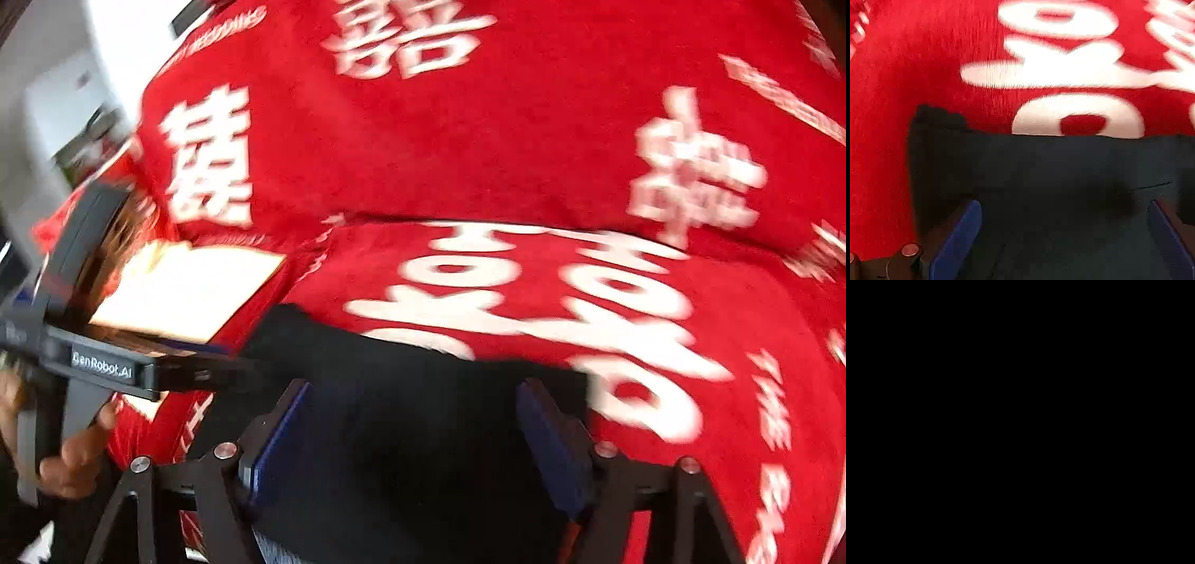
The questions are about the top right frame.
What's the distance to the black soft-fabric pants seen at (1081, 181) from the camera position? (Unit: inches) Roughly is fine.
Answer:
About 6 inches from the camera.
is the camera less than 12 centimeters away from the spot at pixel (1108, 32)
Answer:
Nope
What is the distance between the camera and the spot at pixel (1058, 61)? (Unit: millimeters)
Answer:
Maybe 222 millimeters.
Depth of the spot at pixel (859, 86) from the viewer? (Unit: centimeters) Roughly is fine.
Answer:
Somewhere near 20 centimeters.
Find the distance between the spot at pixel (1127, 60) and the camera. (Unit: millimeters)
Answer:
The spot at pixel (1127, 60) sits about 237 millimeters away.
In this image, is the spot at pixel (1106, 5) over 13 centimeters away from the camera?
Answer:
Yep
